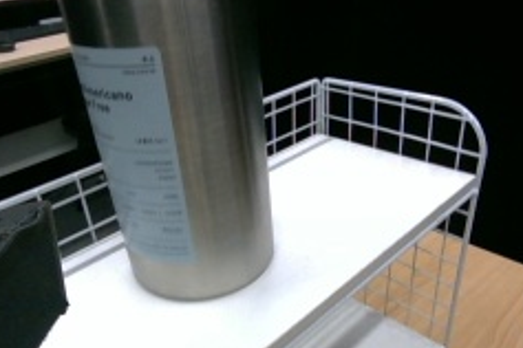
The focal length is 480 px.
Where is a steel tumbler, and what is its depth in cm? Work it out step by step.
Location: (173, 131)
Edges: (96, 138), (261, 109)
Size in the image = √((261 - 96)² + (138 - 109)²) = 168 px
Real size ≈ 7.9 cm
Distance = focal length × real size / size in the image = 480 × 7.9 / 168 = 22.6 cm
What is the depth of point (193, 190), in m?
0.23
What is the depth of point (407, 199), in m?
0.34
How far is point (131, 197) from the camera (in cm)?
23.2
